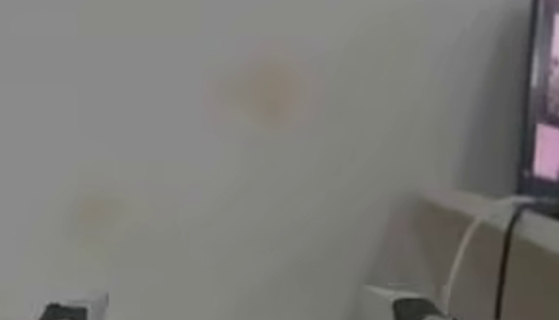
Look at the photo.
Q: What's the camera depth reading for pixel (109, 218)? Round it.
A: roughly 27 in
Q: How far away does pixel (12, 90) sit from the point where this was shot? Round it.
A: roughly 26 in
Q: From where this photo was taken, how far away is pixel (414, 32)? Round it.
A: roughly 30 in
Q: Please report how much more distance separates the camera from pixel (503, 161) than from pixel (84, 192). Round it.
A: roughly 4 in
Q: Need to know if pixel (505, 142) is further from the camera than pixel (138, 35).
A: yep
